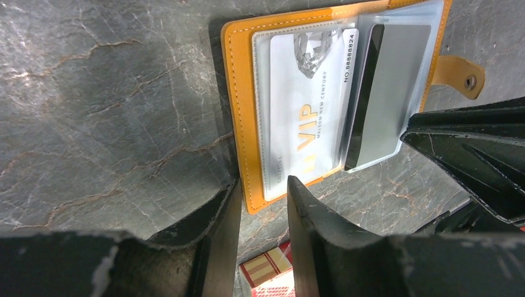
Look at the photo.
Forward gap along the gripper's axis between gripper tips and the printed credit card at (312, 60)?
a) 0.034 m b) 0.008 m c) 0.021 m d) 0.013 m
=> a
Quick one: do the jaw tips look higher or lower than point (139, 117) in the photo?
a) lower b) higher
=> a
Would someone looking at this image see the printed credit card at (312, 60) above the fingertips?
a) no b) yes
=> b
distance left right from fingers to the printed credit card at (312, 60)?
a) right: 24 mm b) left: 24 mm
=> a
